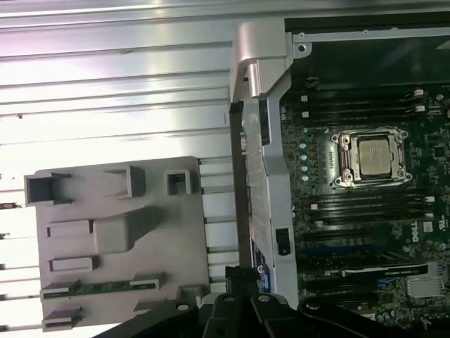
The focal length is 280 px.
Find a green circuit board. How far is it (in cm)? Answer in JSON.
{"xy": [380, 220], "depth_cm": 35.7}
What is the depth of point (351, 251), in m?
0.35
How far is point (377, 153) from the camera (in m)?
0.35
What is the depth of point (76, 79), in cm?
37.6
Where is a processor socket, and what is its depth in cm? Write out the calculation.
Pixel: (370, 153)
Edges: (339, 159), (404, 155)
Size in pixels = sqrt((404 - 339)^2 + (159 - 155)^2) = 65 px
Actual size ≈ 8.5 cm
Distance from the camera = focal length * actual size / size in pixels = 280 * 8.5 / 65 = 36.6 cm
